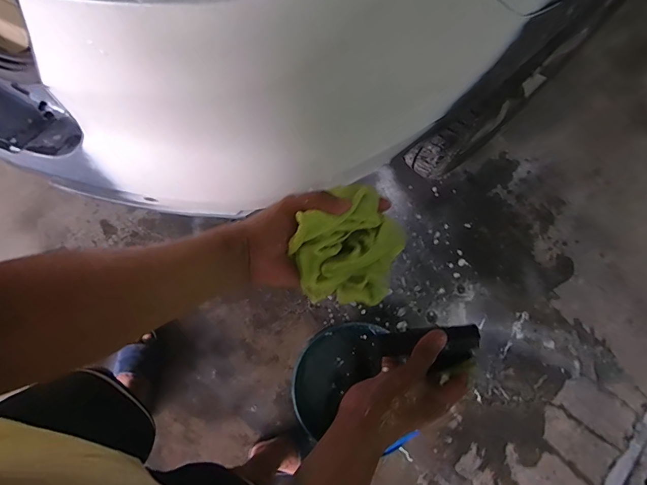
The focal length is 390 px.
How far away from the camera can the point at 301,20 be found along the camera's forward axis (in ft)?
0.971

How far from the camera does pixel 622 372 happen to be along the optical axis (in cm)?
130.4

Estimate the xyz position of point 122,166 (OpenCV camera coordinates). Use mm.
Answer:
(-260, -99, 499)

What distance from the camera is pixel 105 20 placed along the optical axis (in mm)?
289

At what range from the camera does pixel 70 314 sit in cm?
30.7

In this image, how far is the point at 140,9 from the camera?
0.278m

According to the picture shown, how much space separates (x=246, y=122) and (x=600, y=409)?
1469 mm

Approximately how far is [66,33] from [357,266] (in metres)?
0.321

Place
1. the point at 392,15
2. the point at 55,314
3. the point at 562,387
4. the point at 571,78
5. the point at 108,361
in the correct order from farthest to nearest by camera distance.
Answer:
the point at 571,78, the point at 562,387, the point at 108,361, the point at 392,15, the point at 55,314

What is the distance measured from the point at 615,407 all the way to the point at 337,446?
4.451 feet

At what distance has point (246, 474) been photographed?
892 millimetres

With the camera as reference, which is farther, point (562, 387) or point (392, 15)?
point (562, 387)

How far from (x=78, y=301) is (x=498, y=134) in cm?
150.2

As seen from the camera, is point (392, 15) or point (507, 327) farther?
point (507, 327)

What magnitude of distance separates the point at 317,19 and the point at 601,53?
1.820m

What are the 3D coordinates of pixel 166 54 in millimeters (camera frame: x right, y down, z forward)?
(-127, -153, 313)

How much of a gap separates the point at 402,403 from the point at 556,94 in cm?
161.8

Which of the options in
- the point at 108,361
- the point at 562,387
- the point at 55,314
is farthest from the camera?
the point at 562,387

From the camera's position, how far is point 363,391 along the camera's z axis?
1.291ft

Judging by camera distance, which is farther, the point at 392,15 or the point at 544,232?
the point at 544,232

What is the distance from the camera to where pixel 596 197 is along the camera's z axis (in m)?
1.424

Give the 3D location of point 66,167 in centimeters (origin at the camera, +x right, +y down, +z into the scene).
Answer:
(-35.1, -10.3, 52.8)

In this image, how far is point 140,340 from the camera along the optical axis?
1179mm
